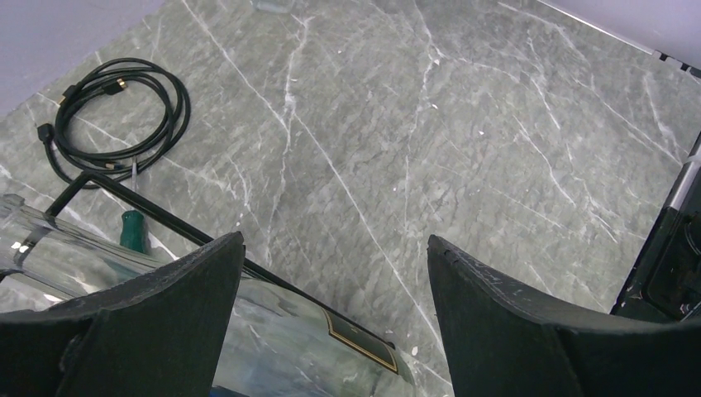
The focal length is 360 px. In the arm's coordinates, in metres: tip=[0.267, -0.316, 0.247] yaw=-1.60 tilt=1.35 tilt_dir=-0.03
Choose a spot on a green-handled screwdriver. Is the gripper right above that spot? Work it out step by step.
Green-handled screwdriver: at (132, 239)
Going straight down, the gripper lands at: (344, 320)
Error right in the image ~ -0.220 m
Error up in the image ~ 0.074 m
Image right, in the arm's axes = (cos(yaw), sin(yaw)) = (cos(-1.60), sin(-1.60)) = (-0.029, -1.000)
Image up, in the arm's axes = (-sin(yaw), cos(yaw)) = (1.000, -0.029)
Move = error right * image right + error up * image up = -0.220 * (-0.029, -1.000) + 0.074 * (1.000, -0.029) = (0.080, 0.218) m
Target = tip + move = (0.267, -0.316) + (0.080, 0.218) = (0.347, -0.098) m
Distance to move = sqrt(0.080**2 + 0.218**2) = 0.232 m
Lined up (within 0.02 m)? 0.232 >= 0.02, so no
